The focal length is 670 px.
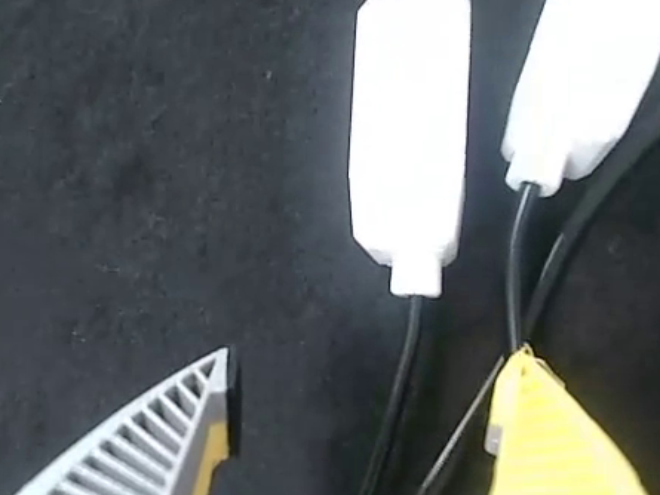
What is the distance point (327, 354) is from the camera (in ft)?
0.49

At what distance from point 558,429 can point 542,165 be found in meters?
0.05

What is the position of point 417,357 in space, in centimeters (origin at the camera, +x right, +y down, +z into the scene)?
(1.9, 2.4, 14.6)

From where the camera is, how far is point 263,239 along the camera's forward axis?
159mm

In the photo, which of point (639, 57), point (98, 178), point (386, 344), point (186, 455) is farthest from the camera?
point (98, 178)

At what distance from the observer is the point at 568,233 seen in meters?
0.15

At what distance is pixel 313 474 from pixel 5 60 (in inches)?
5.55

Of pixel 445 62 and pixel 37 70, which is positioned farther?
pixel 37 70

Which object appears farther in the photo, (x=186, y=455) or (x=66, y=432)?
(x=66, y=432)

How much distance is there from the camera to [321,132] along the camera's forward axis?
0.533 feet

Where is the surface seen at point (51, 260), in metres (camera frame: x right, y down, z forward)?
(-0.071, 0.003, 0.167)

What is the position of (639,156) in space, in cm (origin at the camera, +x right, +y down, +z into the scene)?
(6.3, -1.9, 14.7)

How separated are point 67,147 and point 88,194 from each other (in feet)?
0.05

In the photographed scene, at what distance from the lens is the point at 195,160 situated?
16.7 cm

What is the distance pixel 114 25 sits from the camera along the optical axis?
0.594 feet

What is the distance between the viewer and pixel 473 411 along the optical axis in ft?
0.46

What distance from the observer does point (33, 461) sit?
15.5 cm

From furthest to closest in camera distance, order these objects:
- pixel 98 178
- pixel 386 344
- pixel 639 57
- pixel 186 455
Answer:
pixel 98 178 > pixel 386 344 > pixel 639 57 > pixel 186 455

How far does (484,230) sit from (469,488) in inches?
2.11

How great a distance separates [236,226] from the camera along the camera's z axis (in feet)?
0.53

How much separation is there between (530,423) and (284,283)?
6.6 centimetres

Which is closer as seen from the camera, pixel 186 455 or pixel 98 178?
pixel 186 455
